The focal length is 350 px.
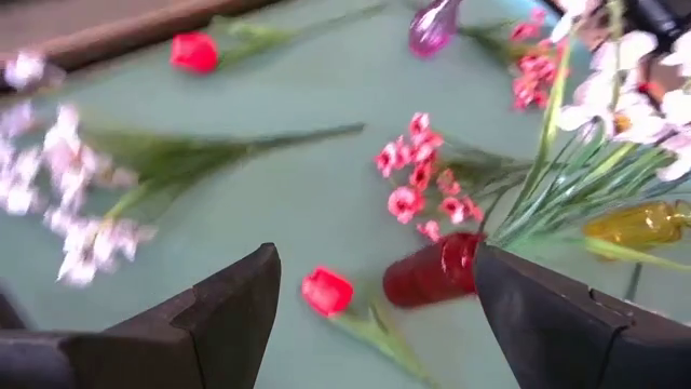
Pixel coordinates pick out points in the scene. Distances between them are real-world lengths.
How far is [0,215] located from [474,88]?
56.1cm

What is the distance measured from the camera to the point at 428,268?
28.9 centimetres

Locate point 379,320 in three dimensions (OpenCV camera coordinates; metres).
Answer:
(0.030, 0.119, 0.338)

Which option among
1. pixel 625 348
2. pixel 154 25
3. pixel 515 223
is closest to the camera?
pixel 625 348

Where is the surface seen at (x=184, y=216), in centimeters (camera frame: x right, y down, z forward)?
(-15.6, 1.8, 33.0)

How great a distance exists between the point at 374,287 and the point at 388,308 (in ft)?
0.081

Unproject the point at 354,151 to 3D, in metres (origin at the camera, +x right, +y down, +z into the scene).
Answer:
(0.007, -0.055, 0.417)

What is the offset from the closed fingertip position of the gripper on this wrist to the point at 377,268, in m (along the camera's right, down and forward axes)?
(0.020, 0.055, 0.259)

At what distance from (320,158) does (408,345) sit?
219 millimetres

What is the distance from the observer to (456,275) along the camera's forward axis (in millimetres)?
266

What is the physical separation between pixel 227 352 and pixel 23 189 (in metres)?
0.337

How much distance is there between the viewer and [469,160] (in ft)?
1.491

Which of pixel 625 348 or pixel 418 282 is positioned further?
pixel 418 282

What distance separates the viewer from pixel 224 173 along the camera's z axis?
358 mm

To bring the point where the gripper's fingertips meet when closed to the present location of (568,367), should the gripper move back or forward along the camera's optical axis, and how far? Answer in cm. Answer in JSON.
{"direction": "back", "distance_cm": 4.2}

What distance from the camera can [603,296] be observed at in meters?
0.071

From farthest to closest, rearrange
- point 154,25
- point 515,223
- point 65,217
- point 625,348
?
1. point 154,25
2. point 65,217
3. point 515,223
4. point 625,348

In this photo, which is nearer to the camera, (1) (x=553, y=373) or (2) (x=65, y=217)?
(1) (x=553, y=373)

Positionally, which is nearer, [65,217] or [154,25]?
[65,217]

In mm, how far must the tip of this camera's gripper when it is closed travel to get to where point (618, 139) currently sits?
175

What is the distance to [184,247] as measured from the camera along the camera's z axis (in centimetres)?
31.9

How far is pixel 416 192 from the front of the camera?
38.7 centimetres

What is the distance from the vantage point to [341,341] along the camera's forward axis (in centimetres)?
32.9

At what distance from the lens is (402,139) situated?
0.405m

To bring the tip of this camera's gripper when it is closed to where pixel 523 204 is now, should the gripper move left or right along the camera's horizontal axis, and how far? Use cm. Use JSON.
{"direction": "right", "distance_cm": 10.2}

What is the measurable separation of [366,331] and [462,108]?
34.1 centimetres

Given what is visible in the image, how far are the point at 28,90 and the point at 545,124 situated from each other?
0.441 metres
